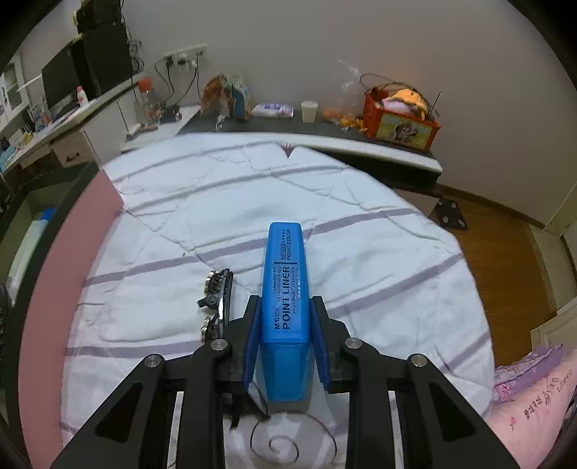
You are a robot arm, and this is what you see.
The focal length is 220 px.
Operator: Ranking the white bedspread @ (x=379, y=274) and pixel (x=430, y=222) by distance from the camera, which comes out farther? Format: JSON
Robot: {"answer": "pixel (x=430, y=222)"}
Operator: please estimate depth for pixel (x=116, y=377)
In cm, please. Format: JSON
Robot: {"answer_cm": 9.6}
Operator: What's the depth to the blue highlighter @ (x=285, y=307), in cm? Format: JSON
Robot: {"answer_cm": 11.0}
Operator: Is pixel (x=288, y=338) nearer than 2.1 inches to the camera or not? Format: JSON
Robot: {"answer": false}
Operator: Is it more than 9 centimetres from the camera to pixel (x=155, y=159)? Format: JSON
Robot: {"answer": true}
